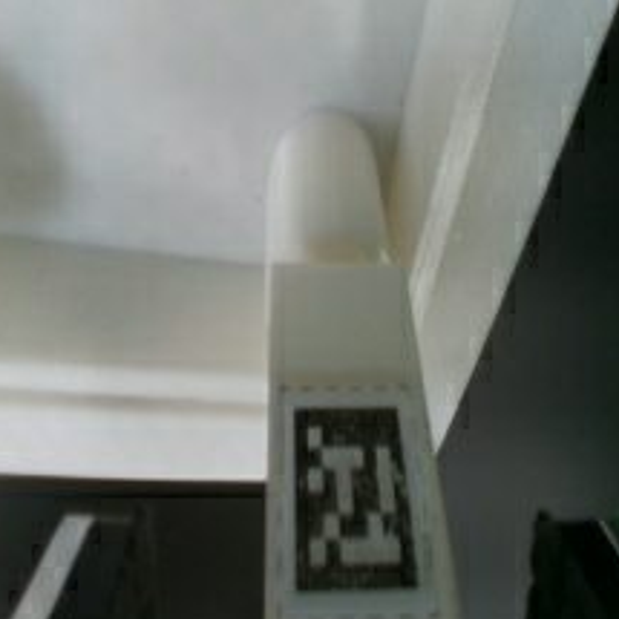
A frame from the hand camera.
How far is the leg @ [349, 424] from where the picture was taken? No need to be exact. Roughly 9 cm
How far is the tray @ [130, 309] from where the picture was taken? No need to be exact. Roughly 13 cm
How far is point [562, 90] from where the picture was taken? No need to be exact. Roughly 10 cm
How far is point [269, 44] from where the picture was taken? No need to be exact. Roughly 11 cm
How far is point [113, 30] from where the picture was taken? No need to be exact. Roughly 11 cm
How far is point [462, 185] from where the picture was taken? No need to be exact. Roughly 10 cm
